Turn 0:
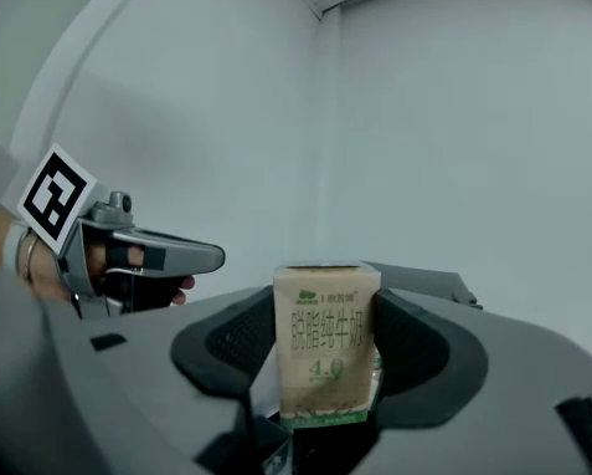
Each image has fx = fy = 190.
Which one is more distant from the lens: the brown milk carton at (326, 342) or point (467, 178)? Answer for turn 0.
point (467, 178)
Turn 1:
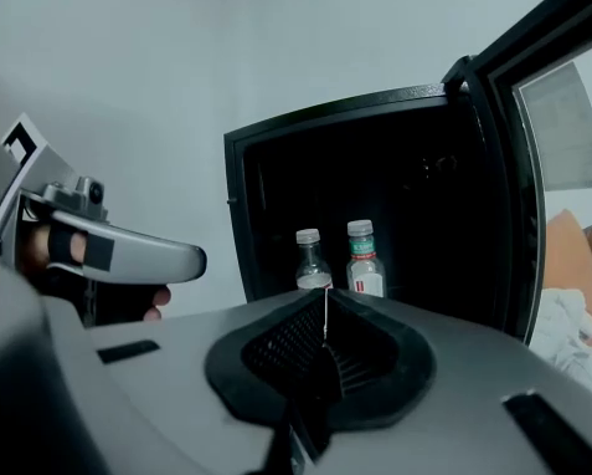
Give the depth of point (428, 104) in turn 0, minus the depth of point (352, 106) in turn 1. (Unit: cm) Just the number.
32
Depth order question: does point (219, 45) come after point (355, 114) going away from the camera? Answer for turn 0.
Nope.
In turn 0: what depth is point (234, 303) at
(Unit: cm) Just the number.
8
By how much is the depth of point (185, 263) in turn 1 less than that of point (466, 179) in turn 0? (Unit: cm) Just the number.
34
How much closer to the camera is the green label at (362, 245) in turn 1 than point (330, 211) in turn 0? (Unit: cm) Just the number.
54
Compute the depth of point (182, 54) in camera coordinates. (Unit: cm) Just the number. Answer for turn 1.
46
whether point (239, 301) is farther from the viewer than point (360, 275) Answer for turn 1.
Yep.
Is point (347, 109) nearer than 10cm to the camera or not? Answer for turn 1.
Nope.
